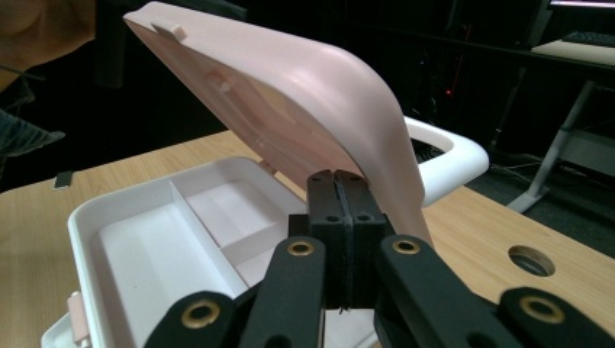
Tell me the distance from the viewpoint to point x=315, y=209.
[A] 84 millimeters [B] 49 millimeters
A
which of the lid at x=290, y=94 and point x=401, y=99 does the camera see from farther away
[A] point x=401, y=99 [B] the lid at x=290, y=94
A
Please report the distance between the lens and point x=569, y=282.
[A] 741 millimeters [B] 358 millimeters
B
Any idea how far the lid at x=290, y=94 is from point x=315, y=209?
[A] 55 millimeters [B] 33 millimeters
B
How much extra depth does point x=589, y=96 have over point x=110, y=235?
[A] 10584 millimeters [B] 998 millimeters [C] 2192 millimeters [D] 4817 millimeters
B
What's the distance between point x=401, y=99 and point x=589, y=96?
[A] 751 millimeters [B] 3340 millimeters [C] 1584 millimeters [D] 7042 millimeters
A
